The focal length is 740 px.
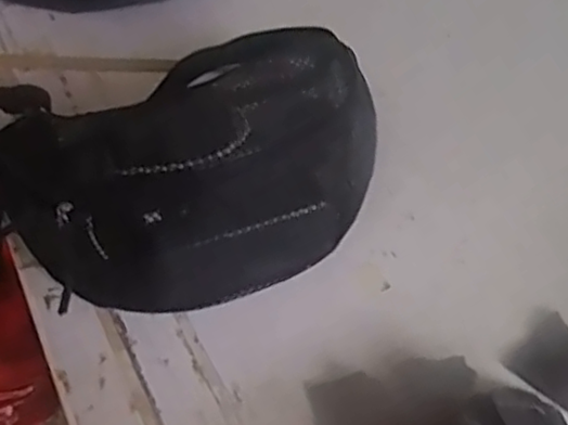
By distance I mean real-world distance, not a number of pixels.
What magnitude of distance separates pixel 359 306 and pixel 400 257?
51 millimetres

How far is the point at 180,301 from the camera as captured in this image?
506mm

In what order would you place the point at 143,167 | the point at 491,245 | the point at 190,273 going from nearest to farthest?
the point at 143,167
the point at 190,273
the point at 491,245

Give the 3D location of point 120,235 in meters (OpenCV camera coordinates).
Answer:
(-0.104, 0.015, 0.471)

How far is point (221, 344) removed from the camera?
0.501 m

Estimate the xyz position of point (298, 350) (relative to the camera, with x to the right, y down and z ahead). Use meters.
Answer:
(0.010, 0.092, 0.496)

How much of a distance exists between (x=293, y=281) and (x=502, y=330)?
14.4cm

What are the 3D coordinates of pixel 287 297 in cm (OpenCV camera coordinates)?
(0.3, 5.9, 52.0)

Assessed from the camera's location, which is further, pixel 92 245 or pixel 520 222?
pixel 520 222

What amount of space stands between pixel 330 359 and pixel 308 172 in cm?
12.3

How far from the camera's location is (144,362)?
494 millimetres

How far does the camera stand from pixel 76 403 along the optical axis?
47.6 cm

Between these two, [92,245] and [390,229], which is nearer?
[92,245]

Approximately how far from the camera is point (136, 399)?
1.581 ft

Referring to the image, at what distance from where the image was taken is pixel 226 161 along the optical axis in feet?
1.464

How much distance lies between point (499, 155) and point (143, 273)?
1.005 feet

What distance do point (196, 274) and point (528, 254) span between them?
0.238 metres

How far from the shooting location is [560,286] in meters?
0.518

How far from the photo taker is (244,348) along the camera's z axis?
0.498 m

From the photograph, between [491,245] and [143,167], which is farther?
[491,245]

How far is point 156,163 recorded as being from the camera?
1.461 feet

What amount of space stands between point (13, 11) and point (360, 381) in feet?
1.702

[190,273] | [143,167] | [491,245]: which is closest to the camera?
[143,167]
